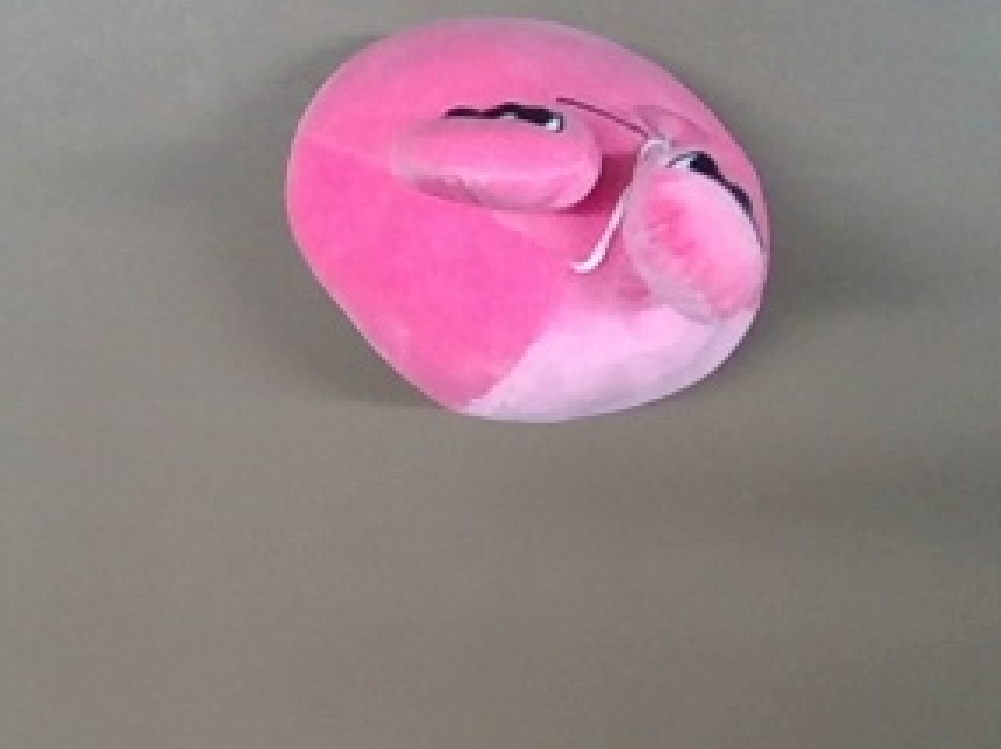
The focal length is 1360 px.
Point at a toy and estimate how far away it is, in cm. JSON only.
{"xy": [530, 218], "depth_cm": 42.7}
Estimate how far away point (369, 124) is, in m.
0.48
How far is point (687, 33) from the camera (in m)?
0.56
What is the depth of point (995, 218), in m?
0.56
